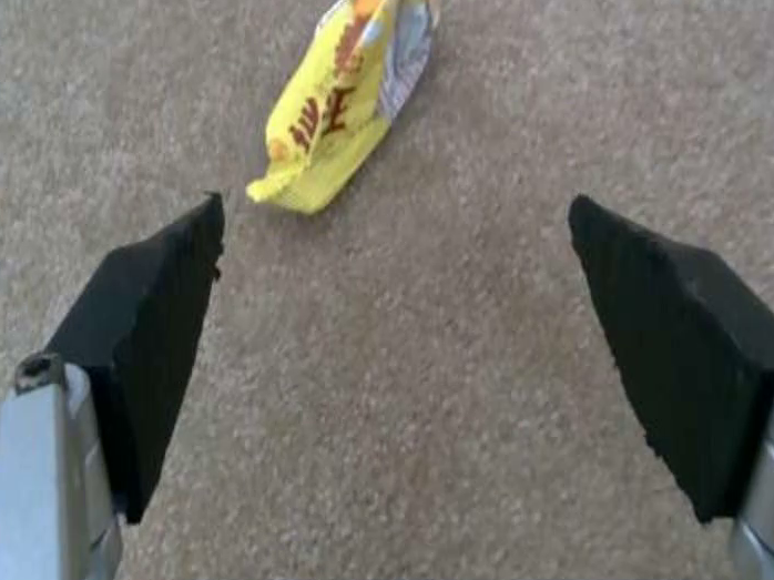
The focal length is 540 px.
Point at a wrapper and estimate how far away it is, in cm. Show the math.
Location: (348, 89)
Opposite edges: (303, 58), (401, 110)
Span in pixels = sqrt((401 - 303)^2 + (110 - 58)^2) = 111 px
Actual span: about 4.9 cm
Depth = focal length * actual span / span in pixels = 540 * 4.9 / 111 = 23.8 cm
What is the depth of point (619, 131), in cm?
21.8
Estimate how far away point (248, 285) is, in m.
0.236
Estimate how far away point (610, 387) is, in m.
0.186
